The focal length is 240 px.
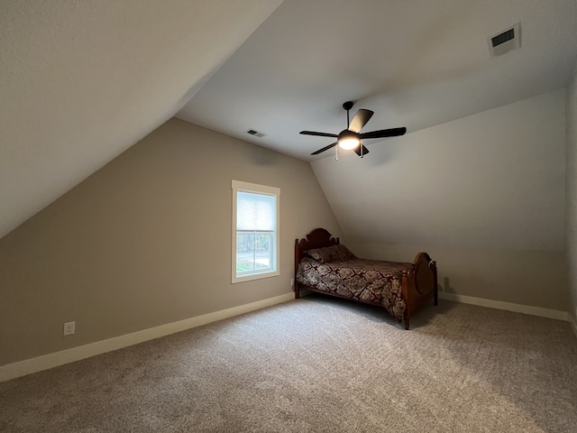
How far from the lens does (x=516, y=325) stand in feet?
10.8

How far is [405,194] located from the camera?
4.24 meters

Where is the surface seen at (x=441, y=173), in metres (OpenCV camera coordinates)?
(2.30, -0.65, 3.68)

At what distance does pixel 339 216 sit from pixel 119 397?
15.2ft

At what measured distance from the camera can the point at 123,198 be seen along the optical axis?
9.01 feet

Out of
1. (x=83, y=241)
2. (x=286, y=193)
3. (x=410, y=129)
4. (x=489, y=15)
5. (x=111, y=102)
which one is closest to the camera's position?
(x=111, y=102)

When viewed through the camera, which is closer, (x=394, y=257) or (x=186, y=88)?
(x=186, y=88)

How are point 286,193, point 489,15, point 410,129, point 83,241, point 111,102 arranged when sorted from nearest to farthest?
point 111,102, point 489,15, point 83,241, point 410,129, point 286,193

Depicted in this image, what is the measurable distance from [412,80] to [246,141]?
7.95ft

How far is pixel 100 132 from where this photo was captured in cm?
165

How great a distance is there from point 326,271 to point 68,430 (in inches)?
130

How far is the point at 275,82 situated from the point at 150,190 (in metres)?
1.91

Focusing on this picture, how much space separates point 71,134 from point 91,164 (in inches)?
39.6

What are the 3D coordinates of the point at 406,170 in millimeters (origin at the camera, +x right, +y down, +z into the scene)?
(1893, -747, 3924)

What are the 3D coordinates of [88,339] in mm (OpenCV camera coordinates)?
(-2018, 1244, 2465)

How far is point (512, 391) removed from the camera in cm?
193

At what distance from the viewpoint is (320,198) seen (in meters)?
5.23

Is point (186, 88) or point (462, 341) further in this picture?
point (462, 341)

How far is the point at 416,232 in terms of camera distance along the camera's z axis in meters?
4.71

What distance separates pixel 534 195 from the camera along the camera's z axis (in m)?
3.26

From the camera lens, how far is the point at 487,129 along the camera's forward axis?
3021mm

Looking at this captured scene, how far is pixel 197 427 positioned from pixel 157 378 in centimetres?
74
